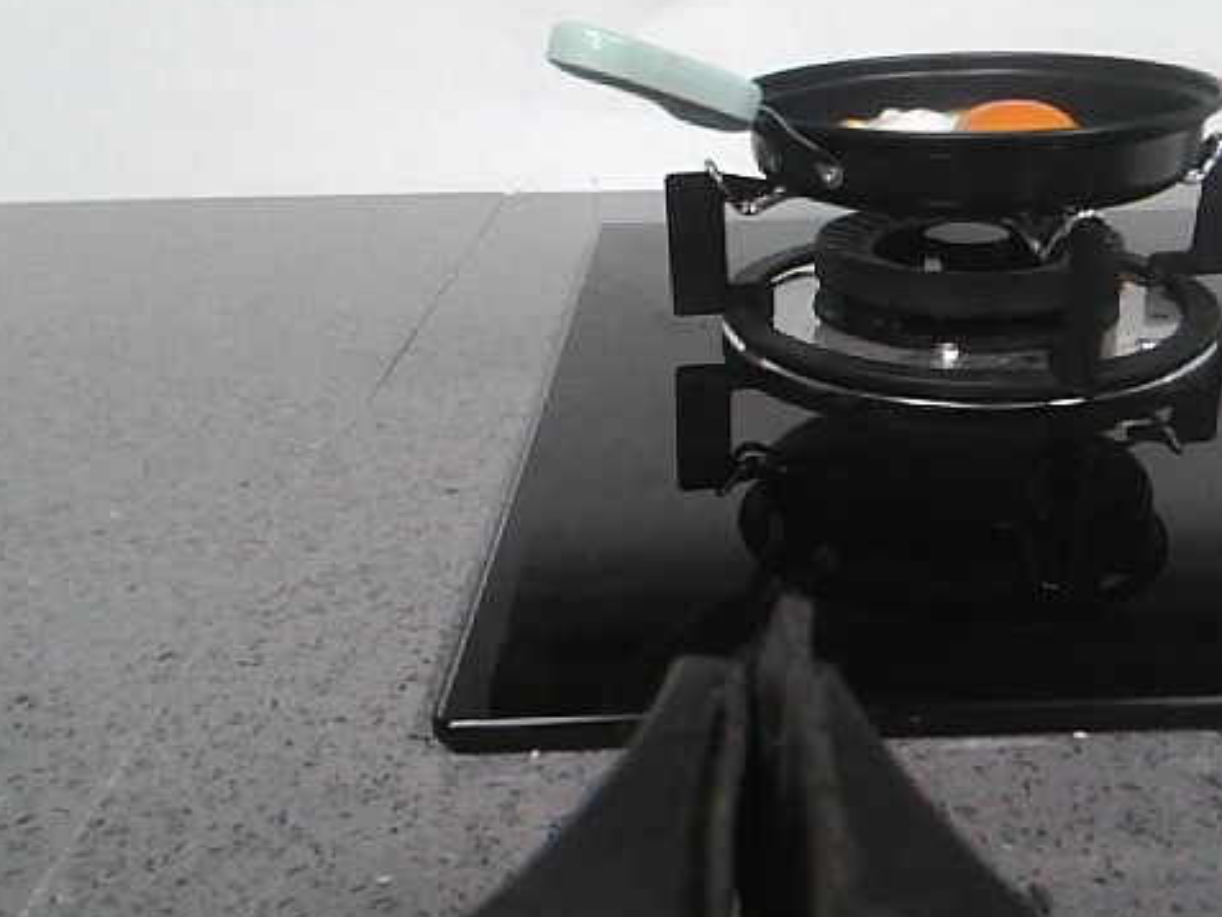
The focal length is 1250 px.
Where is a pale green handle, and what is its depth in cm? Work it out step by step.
Pixel: (651, 73)
Edge pixels: (548, 40), (756, 113)
Span in pixels = √((756 - 548)² + (113 - 40)²) = 220 px
Real span ≈ 6.4 cm
Distance = focal length · real span / span in pixels = 1250 · 6.4 / 220 = 36.4 cm
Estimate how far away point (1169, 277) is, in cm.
47.8
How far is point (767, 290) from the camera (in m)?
0.445
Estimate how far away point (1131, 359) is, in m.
0.407
